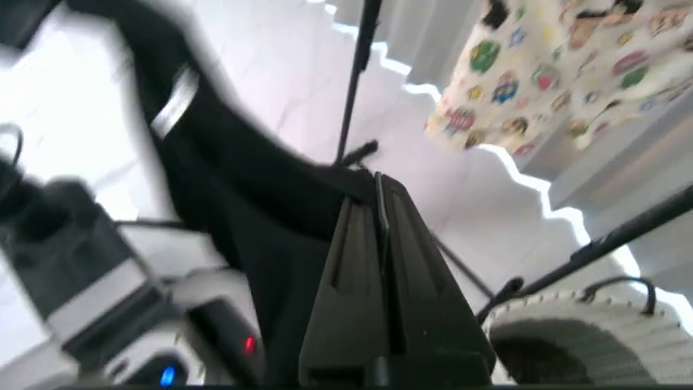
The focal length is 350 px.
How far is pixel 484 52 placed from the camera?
51.8 centimetres

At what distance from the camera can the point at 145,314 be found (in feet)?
1.77

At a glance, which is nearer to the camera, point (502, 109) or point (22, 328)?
point (502, 109)

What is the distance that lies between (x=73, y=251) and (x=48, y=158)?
870 mm

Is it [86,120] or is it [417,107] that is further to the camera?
[417,107]

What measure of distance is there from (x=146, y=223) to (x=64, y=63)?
879mm

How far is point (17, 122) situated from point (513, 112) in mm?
1584

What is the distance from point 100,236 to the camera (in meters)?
0.57

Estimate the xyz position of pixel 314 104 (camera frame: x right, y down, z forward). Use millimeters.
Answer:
(-126, -380, 1498)

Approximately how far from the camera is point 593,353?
852mm

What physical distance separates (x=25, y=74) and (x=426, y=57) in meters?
1.61

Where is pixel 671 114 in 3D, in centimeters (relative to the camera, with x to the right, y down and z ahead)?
(89.5, -21.7, 95.0)

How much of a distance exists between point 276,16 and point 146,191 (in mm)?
1130

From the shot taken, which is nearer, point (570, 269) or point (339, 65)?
point (570, 269)

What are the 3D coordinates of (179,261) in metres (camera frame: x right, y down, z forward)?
(-0.497, 0.204, 1.055)

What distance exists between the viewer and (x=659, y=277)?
1190 millimetres

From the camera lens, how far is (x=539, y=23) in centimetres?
49.0

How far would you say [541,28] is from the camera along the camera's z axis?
0.50 m

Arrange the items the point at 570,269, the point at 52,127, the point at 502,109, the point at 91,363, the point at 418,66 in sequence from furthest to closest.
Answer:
the point at 418,66 → the point at 52,127 → the point at 570,269 → the point at 502,109 → the point at 91,363

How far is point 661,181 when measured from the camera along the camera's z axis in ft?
3.40

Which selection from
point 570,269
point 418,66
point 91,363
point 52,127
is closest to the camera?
point 91,363

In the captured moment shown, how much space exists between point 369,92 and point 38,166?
1256 mm

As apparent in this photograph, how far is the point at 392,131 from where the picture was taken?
1.47 meters
